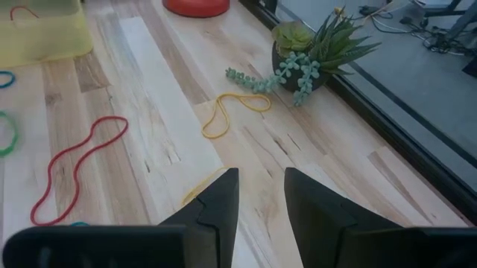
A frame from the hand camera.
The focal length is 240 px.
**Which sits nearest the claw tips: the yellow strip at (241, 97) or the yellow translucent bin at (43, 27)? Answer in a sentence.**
Out of the yellow strip at (241, 97) and the yellow translucent bin, the TCP is closer to the yellow strip.

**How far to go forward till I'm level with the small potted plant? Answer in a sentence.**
Ignoring sideways offset, the small potted plant is ahead of the fingertips along the approach axis by 24.5 cm.

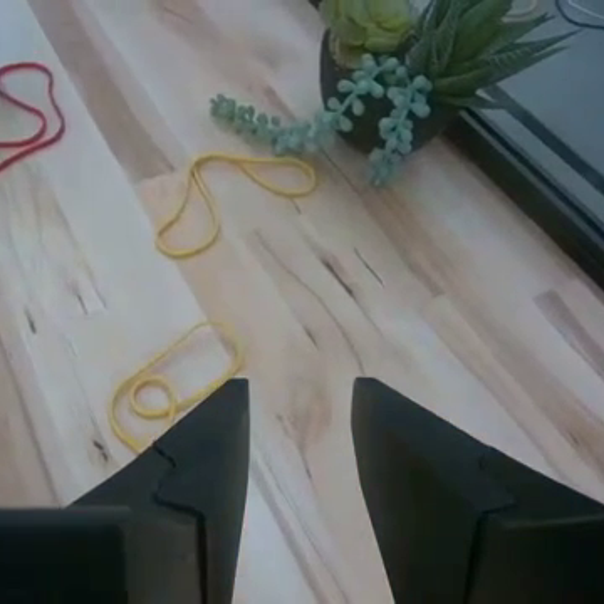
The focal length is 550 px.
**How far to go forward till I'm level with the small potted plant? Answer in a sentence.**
Ignoring sideways offset, the small potted plant is ahead of the fingertips along the approach axis by 24.1 cm.

